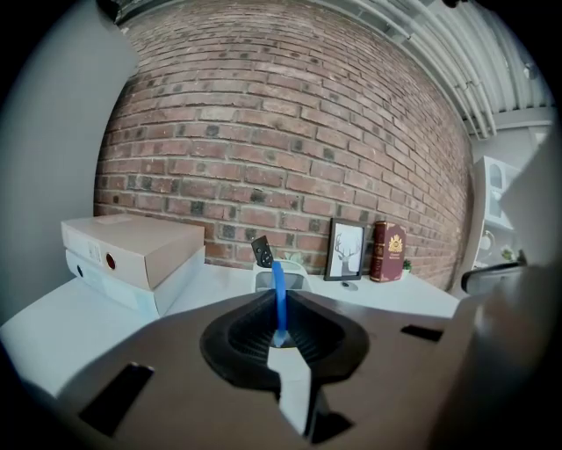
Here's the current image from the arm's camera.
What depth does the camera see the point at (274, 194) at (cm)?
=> 38.2
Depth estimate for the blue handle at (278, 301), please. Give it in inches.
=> 4.0
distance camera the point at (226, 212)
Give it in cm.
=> 37.0
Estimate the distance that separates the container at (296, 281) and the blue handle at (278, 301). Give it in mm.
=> 127
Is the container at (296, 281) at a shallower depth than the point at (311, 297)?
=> no
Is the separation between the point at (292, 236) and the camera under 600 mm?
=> yes
